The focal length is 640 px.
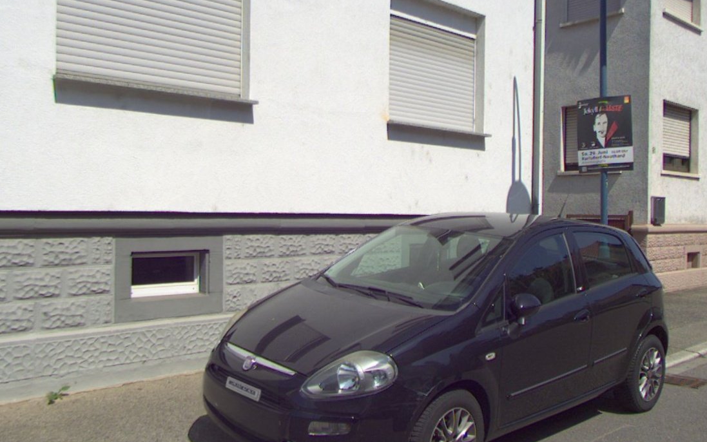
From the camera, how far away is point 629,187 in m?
12.2

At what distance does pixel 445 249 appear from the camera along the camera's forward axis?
5.58 m

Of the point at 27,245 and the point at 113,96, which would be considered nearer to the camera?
the point at 27,245

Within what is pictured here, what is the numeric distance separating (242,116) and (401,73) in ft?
7.71

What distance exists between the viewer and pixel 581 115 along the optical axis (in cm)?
769

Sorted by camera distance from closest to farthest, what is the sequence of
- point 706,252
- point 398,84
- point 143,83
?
point 143,83 < point 398,84 < point 706,252

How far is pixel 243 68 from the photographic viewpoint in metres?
5.93

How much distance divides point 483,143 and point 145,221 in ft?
15.2

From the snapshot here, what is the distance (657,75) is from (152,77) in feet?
32.5

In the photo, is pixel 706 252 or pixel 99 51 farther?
pixel 706 252

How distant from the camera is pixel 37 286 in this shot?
4.66m

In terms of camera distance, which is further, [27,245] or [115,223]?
[115,223]

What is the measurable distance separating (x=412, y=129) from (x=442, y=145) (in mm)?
538

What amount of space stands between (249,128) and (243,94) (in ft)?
1.12

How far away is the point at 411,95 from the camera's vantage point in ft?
24.7

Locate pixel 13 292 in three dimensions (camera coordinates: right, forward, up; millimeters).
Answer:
(-2513, 4577, -509)

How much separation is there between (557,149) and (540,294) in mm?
9181

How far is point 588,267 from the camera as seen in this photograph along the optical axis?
4.62 meters

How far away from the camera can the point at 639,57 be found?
1197 cm

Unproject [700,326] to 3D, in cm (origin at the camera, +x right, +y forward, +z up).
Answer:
(459, 883, -135)

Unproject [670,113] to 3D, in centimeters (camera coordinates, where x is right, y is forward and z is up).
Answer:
(612, 1280, 200)

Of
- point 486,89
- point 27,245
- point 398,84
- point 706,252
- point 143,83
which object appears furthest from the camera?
point 706,252

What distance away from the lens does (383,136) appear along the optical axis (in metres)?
7.05
